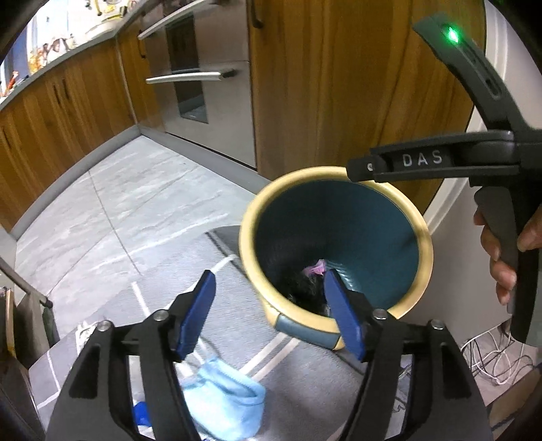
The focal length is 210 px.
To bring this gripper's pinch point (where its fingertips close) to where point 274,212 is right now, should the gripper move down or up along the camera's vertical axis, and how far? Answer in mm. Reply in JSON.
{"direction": "up", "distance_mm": 51}

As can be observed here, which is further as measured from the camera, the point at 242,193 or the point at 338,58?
the point at 242,193

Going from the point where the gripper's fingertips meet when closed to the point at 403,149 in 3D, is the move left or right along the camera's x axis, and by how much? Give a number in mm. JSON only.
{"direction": "right", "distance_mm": 69}

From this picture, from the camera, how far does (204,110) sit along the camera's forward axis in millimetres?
571

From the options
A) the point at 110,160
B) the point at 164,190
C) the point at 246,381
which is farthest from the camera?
the point at 110,160

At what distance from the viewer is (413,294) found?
0.180m

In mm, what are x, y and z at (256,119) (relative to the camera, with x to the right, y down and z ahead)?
(-29, -255, 471)

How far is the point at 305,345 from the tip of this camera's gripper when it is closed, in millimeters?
121

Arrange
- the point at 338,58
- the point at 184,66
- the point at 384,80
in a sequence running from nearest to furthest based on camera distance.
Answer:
the point at 384,80 → the point at 338,58 → the point at 184,66

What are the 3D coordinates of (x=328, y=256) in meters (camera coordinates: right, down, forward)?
(0.143, 0.081, 0.479)

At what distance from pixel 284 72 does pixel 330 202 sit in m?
0.277

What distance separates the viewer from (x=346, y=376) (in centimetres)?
16.5

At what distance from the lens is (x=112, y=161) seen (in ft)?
3.168

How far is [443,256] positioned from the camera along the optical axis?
9.03 inches

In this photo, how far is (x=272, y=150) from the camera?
50.7cm

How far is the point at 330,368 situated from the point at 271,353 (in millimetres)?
66

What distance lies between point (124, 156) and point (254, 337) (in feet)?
4.130

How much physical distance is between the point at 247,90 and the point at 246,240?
1.241ft

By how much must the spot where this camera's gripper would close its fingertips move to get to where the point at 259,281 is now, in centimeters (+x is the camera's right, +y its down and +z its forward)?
(-0.9, 2.7, 8.6)

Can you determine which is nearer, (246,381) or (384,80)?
(246,381)

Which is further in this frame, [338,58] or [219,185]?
[219,185]

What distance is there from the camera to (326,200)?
365mm

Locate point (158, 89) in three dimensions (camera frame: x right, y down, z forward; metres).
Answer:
(-0.462, -0.564, 0.656)

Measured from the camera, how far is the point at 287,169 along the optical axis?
20.36 inches

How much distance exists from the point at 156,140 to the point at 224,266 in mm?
1102

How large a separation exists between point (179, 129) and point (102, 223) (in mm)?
501

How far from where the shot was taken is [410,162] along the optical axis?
8.5cm
